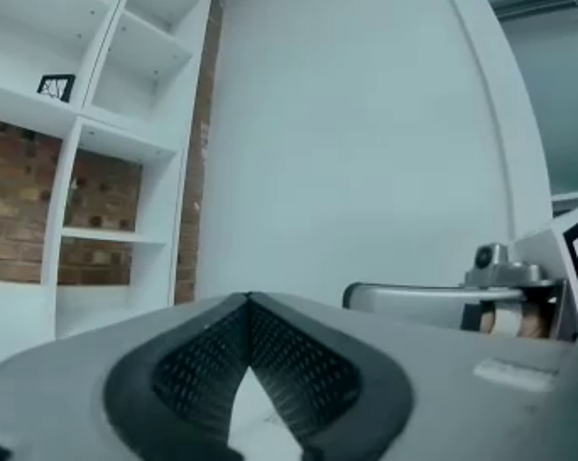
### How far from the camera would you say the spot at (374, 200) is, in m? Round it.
0.72 m

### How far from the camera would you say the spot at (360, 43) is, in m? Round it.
0.73 m

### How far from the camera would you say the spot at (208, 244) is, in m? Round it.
1.03 m

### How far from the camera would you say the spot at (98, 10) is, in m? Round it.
0.39 m

